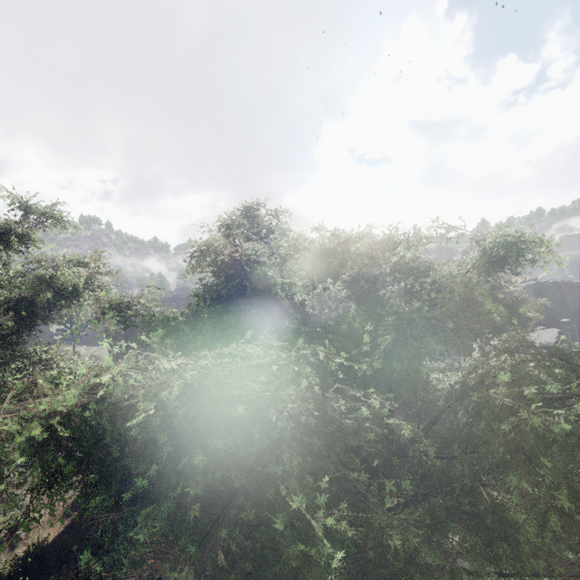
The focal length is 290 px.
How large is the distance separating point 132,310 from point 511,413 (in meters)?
4.26

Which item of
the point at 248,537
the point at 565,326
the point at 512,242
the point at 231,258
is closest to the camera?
the point at 248,537

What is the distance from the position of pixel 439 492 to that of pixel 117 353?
49.6ft

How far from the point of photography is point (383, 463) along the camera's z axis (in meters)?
3.99

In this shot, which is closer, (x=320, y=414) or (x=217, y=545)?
(x=217, y=545)

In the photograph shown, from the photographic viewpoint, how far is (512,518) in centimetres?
335

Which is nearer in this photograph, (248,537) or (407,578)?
(248,537)

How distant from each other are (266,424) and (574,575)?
3.77 metres

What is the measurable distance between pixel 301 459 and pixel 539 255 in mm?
3041

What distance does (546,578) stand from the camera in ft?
21.2

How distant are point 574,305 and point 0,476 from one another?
40448 mm

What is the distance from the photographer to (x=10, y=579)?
653 cm

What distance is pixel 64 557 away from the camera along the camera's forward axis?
284 inches

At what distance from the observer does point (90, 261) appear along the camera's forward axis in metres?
9.35

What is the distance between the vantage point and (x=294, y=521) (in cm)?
158

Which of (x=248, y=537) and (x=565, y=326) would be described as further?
(x=565, y=326)

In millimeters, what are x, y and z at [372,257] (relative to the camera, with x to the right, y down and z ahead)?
(1452, -569, 5133)

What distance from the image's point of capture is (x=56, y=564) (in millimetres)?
7020

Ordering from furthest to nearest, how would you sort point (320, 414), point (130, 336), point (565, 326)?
point (565, 326)
point (130, 336)
point (320, 414)

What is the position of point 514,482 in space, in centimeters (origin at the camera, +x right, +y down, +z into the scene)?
(127, 109, 165)

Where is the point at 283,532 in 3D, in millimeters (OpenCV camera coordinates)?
(-38, 1350, 1615)

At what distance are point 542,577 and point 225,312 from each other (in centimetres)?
466

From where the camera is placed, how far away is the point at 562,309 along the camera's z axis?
2897cm
